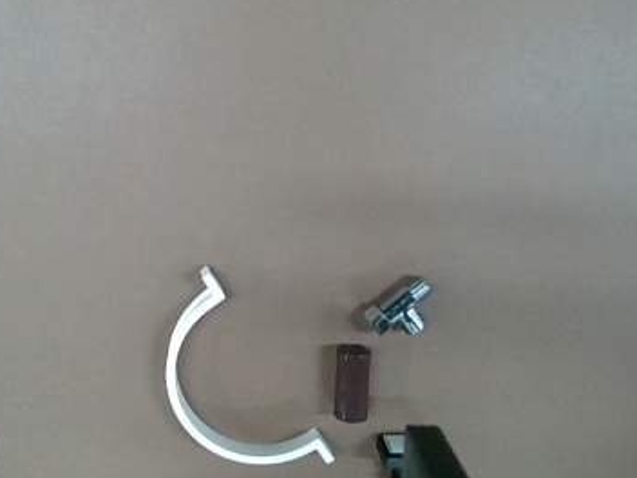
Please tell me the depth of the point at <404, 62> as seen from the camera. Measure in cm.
around 58.9 centimeters
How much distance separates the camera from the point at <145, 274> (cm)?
around 58.4 centimeters
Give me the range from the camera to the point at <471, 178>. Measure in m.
around 0.616 meters
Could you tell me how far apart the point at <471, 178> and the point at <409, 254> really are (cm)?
around 8.3 centimeters
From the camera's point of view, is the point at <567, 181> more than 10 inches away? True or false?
true
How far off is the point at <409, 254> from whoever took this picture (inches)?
around 24.4 inches
